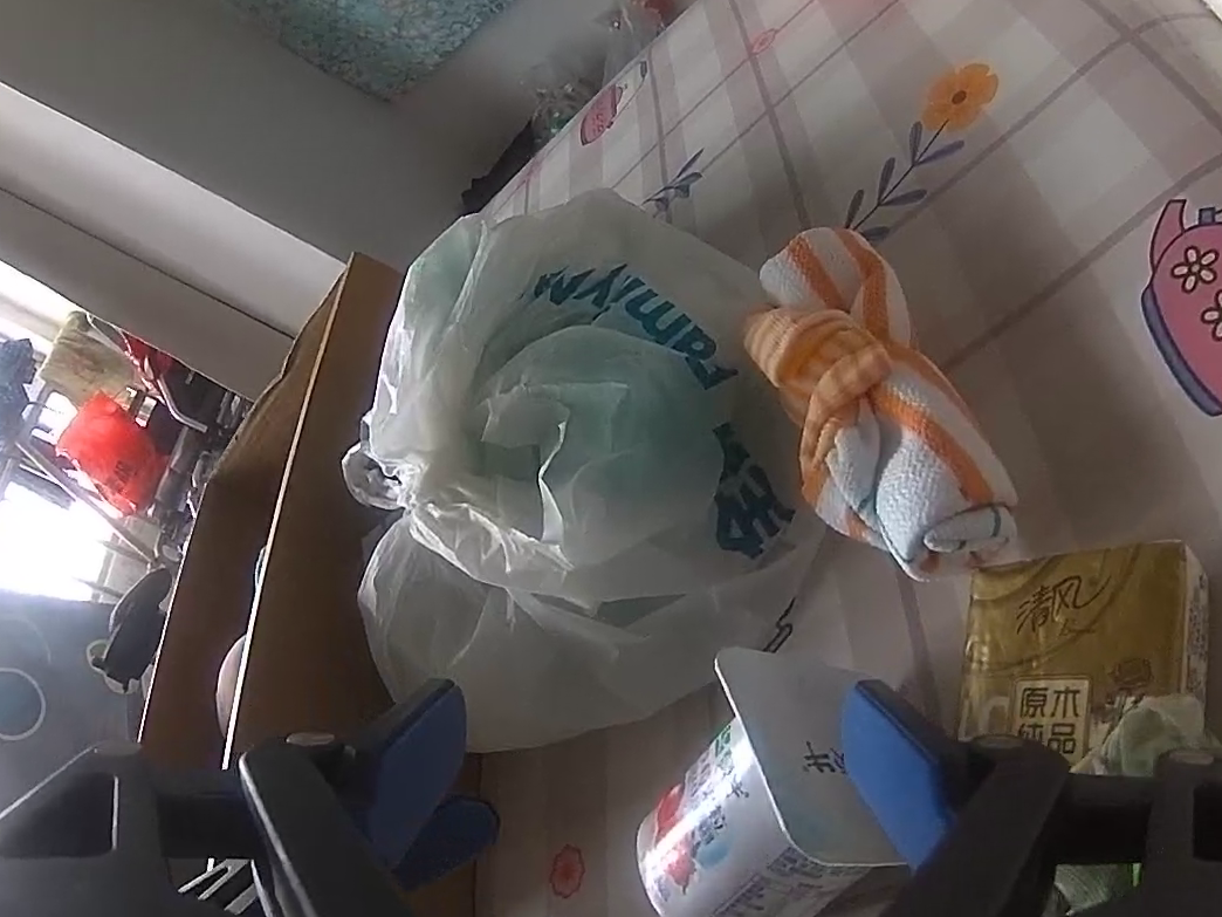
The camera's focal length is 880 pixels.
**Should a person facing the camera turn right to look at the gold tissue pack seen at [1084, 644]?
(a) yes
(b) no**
(b) no

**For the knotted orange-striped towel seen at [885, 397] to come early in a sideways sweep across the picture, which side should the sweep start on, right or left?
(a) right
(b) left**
(a) right

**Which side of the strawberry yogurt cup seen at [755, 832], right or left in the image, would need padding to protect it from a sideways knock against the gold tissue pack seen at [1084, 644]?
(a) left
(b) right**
(b) right

